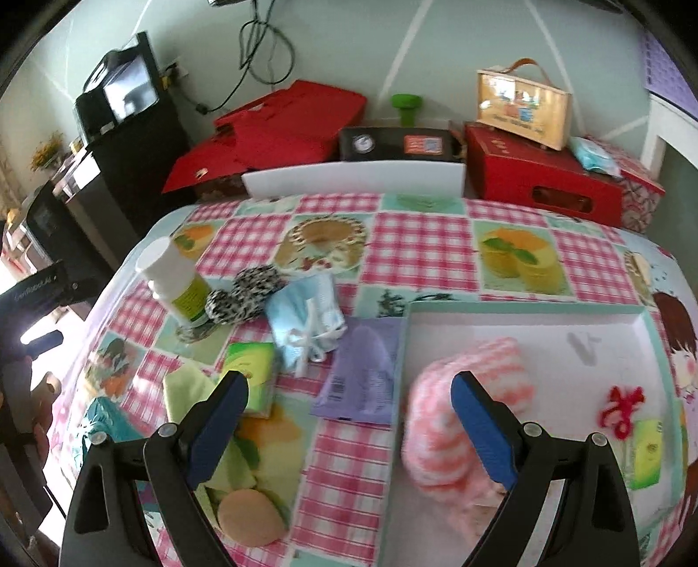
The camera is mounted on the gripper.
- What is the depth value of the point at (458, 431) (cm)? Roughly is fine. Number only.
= 12
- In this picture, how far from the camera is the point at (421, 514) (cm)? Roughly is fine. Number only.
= 13
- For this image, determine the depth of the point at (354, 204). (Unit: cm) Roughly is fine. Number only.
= 37
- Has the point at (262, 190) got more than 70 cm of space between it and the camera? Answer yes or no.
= no
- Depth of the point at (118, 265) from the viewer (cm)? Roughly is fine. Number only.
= 62
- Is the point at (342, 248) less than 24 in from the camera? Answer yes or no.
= yes
